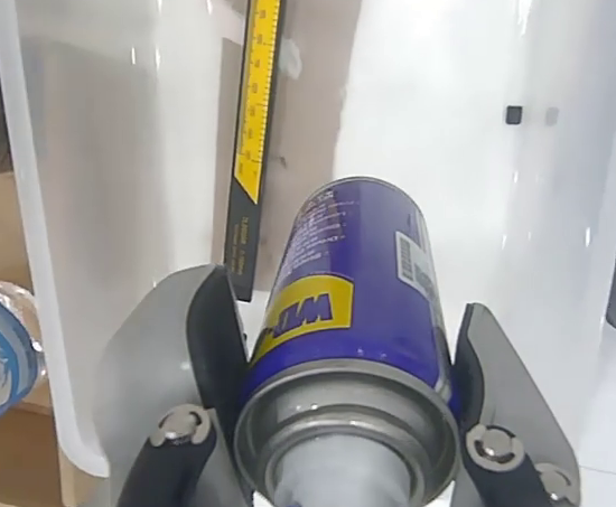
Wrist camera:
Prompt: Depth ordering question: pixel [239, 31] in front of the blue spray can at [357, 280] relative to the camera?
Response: nope

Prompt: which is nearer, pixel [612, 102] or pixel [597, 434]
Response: pixel [612, 102]

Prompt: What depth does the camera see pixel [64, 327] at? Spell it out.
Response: two hundred nineteen millimetres

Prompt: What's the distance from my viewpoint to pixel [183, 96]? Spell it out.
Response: two hundred sixty-eight millimetres

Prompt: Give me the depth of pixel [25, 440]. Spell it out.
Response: three hundred two millimetres

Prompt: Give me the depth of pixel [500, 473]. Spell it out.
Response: eighty-three millimetres

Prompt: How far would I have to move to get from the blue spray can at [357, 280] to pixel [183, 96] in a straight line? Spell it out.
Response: one hundred eighty-one millimetres

